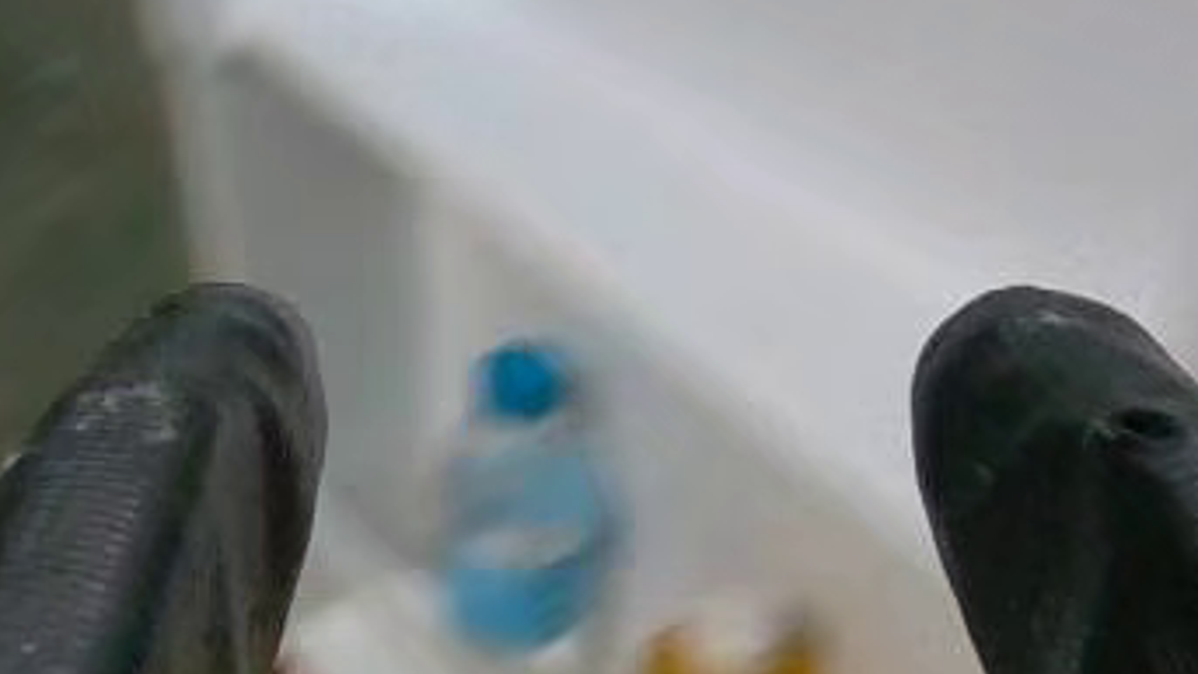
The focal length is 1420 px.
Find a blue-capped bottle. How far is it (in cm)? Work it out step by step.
Pixel: (550, 567)
Endpoints: (449, 538), (613, 545)
Size in the image = sqrt((613 - 449)^2 + (545 - 538)^2) = 164 px
Real size ≈ 6.1 cm
Distance = focal length * real size / size in the image = 1420 * 6.1 / 164 = 52.8 cm
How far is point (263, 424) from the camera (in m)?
0.082
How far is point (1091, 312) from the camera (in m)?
0.091
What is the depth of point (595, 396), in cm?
49.8
